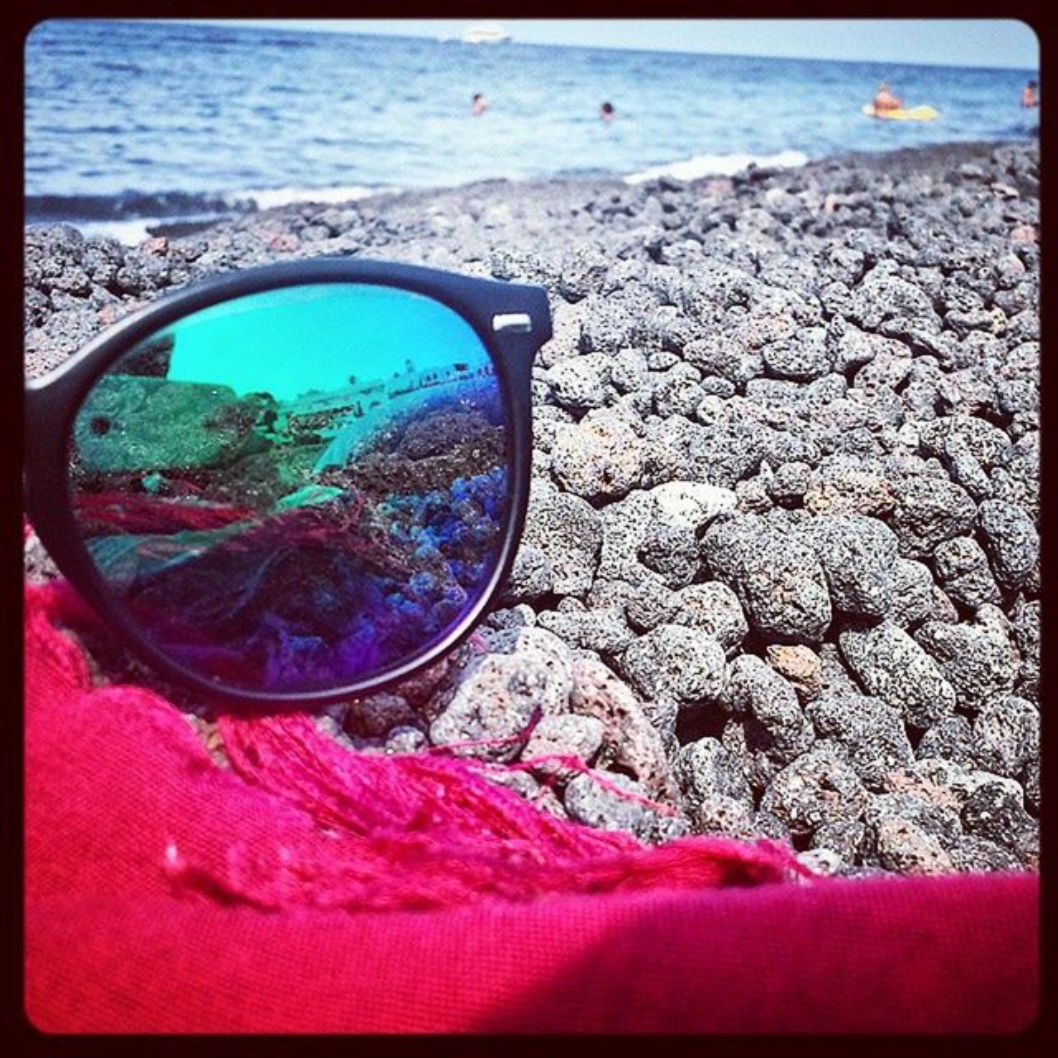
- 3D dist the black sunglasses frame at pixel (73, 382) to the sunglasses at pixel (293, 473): 30 millimetres.
